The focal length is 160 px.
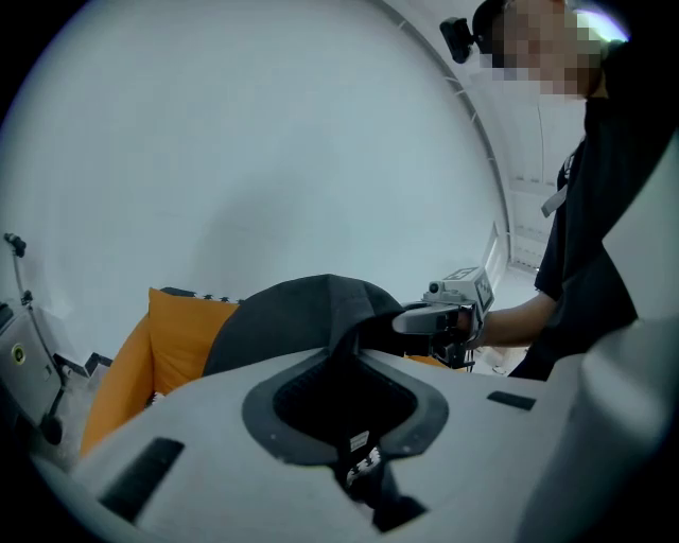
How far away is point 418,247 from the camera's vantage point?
1094mm

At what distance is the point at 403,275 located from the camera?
1.10m

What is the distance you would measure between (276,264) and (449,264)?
1590 mm

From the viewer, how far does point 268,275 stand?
2.150 feet

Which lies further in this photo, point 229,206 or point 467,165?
point 467,165

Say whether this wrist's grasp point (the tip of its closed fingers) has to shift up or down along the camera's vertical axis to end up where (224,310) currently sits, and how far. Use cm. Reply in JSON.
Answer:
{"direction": "down", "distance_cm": 9.1}

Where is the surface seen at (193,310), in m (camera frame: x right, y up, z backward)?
(-0.488, -0.138, -0.415)

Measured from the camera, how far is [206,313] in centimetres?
43.6

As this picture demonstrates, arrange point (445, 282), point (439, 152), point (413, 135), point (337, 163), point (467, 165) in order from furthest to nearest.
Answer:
point (467, 165), point (439, 152), point (413, 135), point (337, 163), point (445, 282)

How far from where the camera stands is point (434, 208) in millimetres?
1063

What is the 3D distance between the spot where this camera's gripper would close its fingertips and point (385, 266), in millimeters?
917

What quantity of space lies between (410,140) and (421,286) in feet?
3.62

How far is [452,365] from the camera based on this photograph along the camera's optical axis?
0.20 meters

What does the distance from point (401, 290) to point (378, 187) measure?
0.74 meters

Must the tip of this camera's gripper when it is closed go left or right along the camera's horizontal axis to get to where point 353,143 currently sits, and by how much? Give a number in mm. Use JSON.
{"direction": "right", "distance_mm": 57}

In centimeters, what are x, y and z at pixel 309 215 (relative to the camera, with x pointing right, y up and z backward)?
(-13.2, 22.9, -66.1)

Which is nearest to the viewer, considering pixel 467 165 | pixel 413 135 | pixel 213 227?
pixel 213 227

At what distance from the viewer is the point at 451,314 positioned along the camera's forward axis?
0.20 m

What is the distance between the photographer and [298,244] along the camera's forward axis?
2.220 feet

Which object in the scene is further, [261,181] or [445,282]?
[261,181]

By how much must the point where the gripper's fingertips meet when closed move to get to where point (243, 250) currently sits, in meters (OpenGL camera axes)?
(-0.389, 0.125, -0.465)

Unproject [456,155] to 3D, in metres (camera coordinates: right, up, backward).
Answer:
(1.014, 0.991, -1.031)

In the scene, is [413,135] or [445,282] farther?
[413,135]

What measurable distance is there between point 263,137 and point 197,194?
0.32 meters

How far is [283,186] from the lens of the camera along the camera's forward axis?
22.55 inches

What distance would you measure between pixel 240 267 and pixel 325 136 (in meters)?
0.66

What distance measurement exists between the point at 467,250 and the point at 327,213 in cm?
183.9
